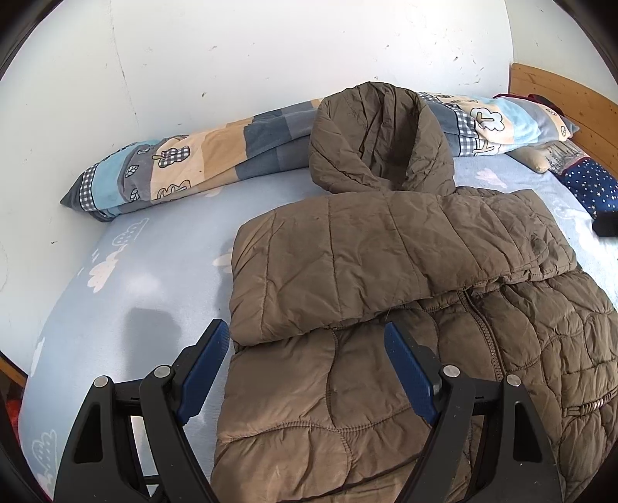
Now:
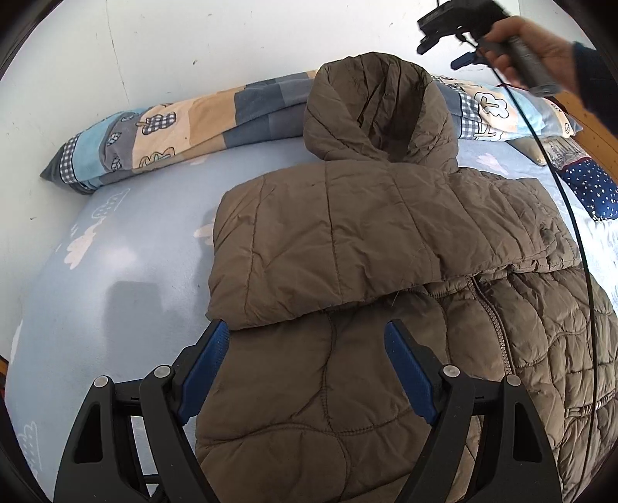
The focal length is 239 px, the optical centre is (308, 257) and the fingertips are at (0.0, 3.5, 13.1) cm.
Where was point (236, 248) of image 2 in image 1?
[253, 276]
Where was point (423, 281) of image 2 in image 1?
[412, 298]
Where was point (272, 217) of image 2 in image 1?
[283, 248]
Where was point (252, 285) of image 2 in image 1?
[267, 307]
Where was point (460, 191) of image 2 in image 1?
[450, 213]
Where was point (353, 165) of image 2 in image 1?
[353, 197]
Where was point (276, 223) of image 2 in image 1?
[286, 253]
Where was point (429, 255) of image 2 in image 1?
[417, 276]
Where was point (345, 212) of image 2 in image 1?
[345, 242]
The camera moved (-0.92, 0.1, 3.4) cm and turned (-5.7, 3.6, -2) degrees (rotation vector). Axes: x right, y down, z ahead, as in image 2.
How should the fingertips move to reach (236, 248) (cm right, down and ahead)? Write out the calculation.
Same point in image 1: (253, 276)
Lens distortion: small
With the camera's turn undone = (253, 276) rotated by (5.7, -3.6, 2) degrees = (237, 250)
Parallax in y = 250 - 248 = 2 px, too small to triangulate
Estimated depth ~ 21.2 cm
Right of the camera = (x - centre x) * depth / focal length = (236 - 308) * 21.2 / 239 = -6.4 cm
Down from the camera = (y - centre y) * depth / focal length = (248 - 257) * 21.2 / 239 = -0.8 cm
From the fingertips = (right, down, depth) - fingertips = (-6.4, -0.8, 21.2) - (0.0, 3.5, 13.1) = (-6.4, -4.3, 8.1) cm
Between the fingers? no
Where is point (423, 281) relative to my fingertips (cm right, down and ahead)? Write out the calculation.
Same point in image 1: (412, 298)
Lens distortion: small
With the camera's turn undone = (412, 298) rotated by (5.7, -3.6, 2) degrees = (392, 276)
Parallax in x = 392 - 423 = -31 px
Pixels from centre = 392 - 308 = 84 px
Depth = (focal length * move right - pixels from centre * move ahead) / parallax = (239 * (-0.92) - 84 * 3.4) / (-31) = (-219.88 - 285.6) / (-31) = -505.48 / (-31) = 16.3 cm
Right of the camera ~ 8.7 cm
Down from the camera ~ 1.8 cm
From the fingertips = (right, down, depth) - fingertips = (8.7, 1.8, 16.3) - (0.0, 3.5, 13.1) = (8.7, -1.7, 3.2) cm
Between the fingers? no
